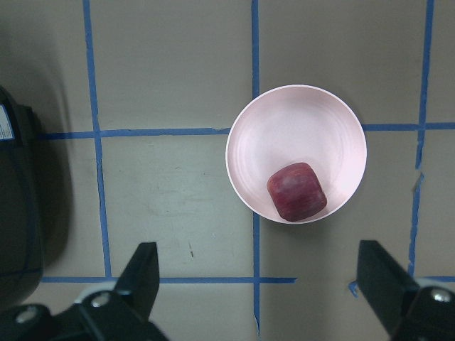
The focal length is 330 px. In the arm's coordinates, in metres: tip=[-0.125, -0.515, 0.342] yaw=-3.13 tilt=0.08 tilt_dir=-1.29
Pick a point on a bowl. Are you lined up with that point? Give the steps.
Bowl: at (296, 123)
Spot straight below the gripper: (251, 165)
Error right in the picture ≈ 0.066 m
Error up in the picture ≈ 0.060 m
Picture right, in the arm's axes = (cos(yaw), sin(yaw)) = (cos(-3.13), sin(-3.13)) = (-1.000, -0.012)
Picture up, in the arm's axes = (-sin(yaw), cos(yaw)) = (0.012, -1.000)
Move = error right × picture right + error up × picture up = 0.066 × (-1.000, -0.012) + 0.060 × (0.012, -1.000) = (-0.065, -0.061) m
New position = tip + move = (-0.125, -0.515) + (-0.065, -0.061) = (-0.190, -0.576) m
Distance to move = √((-0.065)² + (-0.061)²) = 0.089 m
Lined up (within 0.02 m)? 0.089 ≥ 0.02, so no
